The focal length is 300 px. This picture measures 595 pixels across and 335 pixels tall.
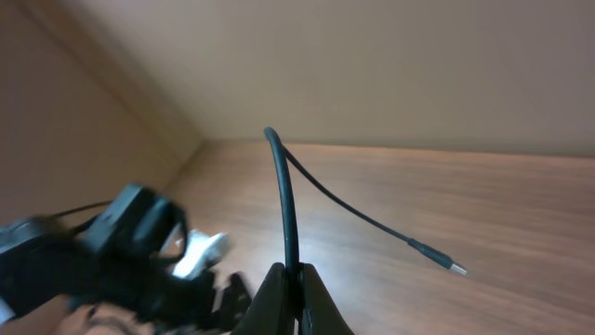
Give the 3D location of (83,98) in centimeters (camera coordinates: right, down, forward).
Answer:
(-55.2, -17.9, 78.0)

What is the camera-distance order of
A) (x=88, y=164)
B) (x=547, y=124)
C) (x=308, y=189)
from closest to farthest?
(x=547, y=124) < (x=308, y=189) < (x=88, y=164)

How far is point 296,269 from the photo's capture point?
99 mm

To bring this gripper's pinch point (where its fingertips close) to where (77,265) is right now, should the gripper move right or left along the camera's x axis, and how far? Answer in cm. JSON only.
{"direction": "left", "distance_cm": 18.9}

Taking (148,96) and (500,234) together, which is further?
(148,96)

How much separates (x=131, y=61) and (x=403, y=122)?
756 mm

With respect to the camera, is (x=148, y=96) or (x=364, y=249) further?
(x=148, y=96)

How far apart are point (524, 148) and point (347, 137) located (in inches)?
13.00

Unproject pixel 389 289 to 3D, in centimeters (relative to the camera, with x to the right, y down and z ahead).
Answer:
(14.3, 18.6, 45.3)

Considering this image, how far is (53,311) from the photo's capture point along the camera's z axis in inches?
29.48

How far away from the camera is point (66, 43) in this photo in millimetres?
744

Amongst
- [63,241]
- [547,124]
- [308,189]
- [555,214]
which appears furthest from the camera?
[308,189]

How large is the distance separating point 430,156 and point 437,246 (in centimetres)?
18.6

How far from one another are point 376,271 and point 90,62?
2.812ft

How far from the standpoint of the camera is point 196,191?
865mm

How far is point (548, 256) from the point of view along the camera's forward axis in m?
0.391

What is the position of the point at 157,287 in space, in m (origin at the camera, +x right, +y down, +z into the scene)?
(-0.146, 0.129, 0.320)

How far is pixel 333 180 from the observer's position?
25.60 inches

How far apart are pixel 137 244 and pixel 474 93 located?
50.7 cm

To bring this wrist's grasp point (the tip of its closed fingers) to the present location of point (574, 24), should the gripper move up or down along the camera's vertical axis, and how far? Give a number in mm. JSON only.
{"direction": "up", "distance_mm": 196}

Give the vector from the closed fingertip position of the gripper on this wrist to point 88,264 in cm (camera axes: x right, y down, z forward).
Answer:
(-18.4, 5.3, 17.2)

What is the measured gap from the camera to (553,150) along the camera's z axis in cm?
47.9

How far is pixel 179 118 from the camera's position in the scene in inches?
38.57

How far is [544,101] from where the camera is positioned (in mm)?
425

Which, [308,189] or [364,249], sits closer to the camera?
[364,249]

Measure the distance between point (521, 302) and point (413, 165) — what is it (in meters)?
0.277

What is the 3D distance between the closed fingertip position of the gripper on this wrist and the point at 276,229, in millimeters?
549
